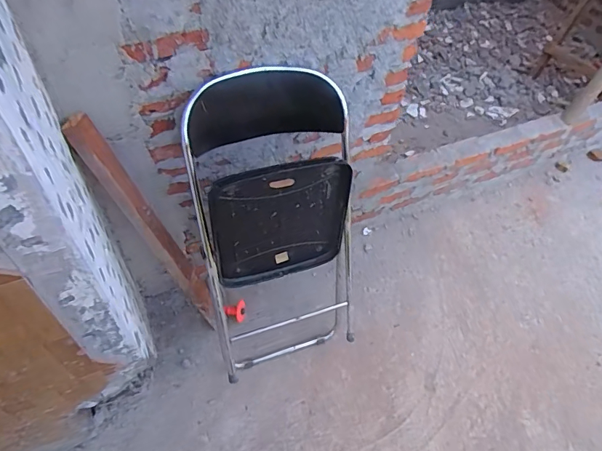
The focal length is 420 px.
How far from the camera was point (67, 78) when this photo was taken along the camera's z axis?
2.684ft

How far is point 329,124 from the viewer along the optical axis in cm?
105.1

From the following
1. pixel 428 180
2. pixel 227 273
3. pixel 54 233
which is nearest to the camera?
pixel 54 233

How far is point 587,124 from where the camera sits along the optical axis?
78.91 inches

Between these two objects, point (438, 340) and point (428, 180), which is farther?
point (428, 180)

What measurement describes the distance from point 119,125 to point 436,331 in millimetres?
1294

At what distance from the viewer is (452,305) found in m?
1.661

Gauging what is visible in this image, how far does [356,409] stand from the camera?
138.5 cm

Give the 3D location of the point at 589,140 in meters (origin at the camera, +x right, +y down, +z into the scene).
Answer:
(1.474, -0.433, 2.137)

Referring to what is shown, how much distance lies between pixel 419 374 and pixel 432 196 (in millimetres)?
791

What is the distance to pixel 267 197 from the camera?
1.044 metres

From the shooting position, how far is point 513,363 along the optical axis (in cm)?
153.1

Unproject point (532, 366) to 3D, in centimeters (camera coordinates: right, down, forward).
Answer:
(84.4, 51.3, 152.4)

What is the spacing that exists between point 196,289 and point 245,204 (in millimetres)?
411

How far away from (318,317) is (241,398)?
379mm

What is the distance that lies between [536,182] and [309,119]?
156.8 cm

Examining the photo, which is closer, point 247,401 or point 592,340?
point 247,401

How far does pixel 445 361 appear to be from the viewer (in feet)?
4.984

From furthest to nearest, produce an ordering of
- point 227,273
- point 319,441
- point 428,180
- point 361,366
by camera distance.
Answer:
point 428,180, point 361,366, point 319,441, point 227,273

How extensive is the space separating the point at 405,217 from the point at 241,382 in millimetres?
985

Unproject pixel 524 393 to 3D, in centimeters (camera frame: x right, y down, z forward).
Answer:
(78.3, 58.7, 146.3)

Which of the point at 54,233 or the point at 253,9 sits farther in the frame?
the point at 253,9

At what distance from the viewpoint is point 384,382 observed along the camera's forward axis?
4.758 ft
